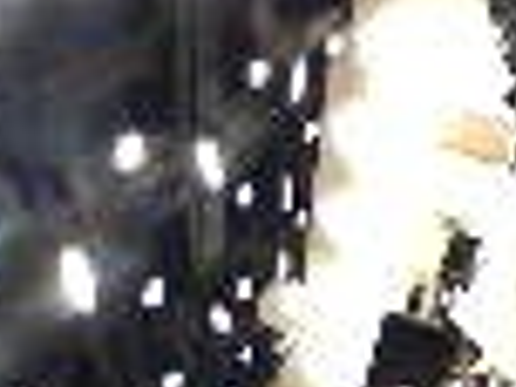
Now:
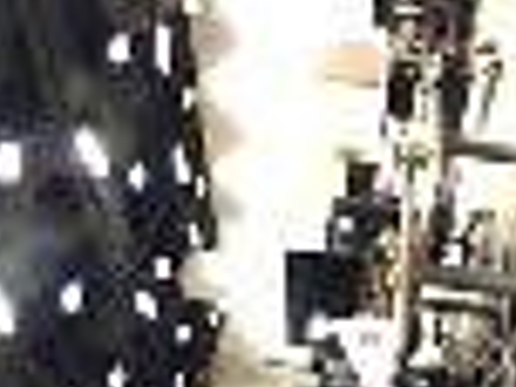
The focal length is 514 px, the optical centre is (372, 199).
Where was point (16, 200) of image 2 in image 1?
[126, 191]
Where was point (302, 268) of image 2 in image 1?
[395, 332]
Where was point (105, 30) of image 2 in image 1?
[249, 51]
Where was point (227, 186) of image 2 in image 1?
[325, 226]
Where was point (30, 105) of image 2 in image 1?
[161, 104]
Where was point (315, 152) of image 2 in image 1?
[420, 213]
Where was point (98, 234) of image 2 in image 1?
[194, 241]
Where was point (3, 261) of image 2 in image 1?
[97, 244]
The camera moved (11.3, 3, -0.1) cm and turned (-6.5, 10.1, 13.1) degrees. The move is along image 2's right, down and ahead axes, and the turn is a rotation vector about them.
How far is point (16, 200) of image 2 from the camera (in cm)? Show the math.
Match in image 1: (126, 191)
Lens distortion: too large to triangulate
Depth by eye ≈ 366.6 cm
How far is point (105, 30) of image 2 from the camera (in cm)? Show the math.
Match in image 1: (249, 51)
Lens distortion: too large to triangulate
Depth by eye ≈ 433.8 cm
